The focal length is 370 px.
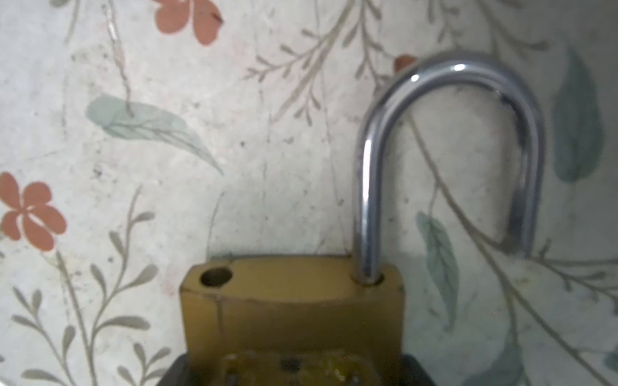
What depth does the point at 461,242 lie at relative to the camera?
0.087m

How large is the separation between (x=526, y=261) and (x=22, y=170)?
12.1 cm

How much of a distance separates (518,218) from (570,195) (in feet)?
0.039

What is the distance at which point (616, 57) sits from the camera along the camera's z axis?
73 millimetres

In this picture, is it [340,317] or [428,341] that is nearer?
[340,317]

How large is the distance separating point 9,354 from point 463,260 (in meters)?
0.125

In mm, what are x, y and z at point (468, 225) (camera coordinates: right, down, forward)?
(36, 7, 86)

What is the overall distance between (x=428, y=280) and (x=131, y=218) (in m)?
0.073

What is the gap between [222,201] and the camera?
86mm

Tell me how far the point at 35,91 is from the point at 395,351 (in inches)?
3.78

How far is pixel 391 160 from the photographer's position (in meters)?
0.081

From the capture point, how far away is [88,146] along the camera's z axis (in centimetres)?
8.3

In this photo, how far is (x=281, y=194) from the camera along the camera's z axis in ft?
0.279

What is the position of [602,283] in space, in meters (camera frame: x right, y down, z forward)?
(0.068, 0.019, 0.089)

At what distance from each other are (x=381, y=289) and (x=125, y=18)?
0.247ft

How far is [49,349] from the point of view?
0.103 metres

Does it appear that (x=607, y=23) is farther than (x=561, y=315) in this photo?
No

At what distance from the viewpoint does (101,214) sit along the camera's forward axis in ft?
0.291

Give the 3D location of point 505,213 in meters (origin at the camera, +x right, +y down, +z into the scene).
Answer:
(0.044, 0.004, 0.084)

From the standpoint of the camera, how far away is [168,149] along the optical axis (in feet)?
0.271
